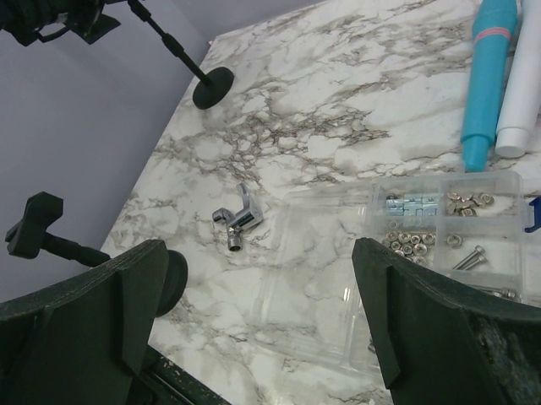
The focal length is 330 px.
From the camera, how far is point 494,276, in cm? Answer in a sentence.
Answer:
The depth of point 494,276 is 28.7 centimetres.
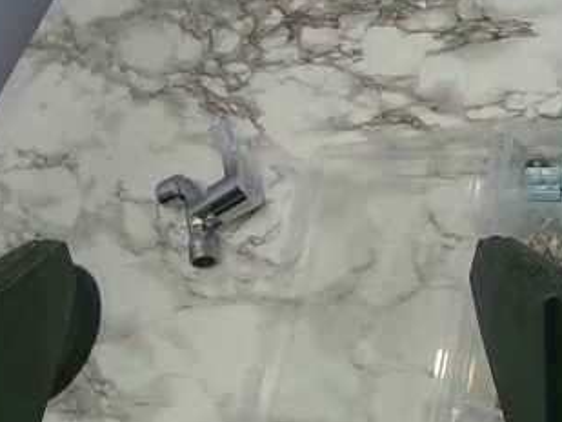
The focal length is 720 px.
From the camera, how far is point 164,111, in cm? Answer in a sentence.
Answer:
The depth of point 164,111 is 59.6 centimetres.
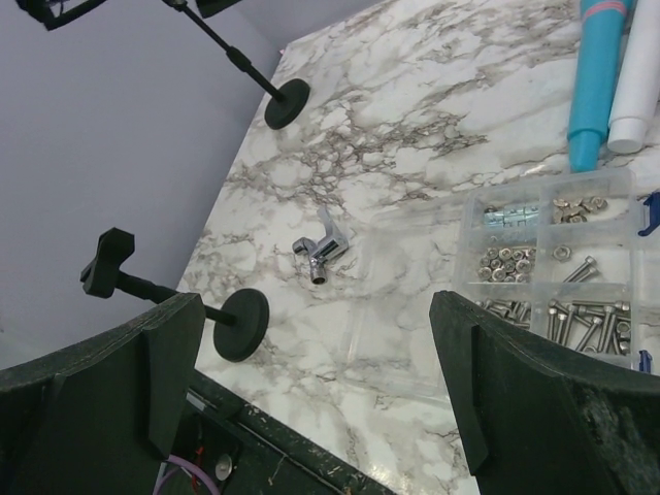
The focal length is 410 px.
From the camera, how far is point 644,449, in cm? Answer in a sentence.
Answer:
The depth of point 644,449 is 5.3 centimetres.
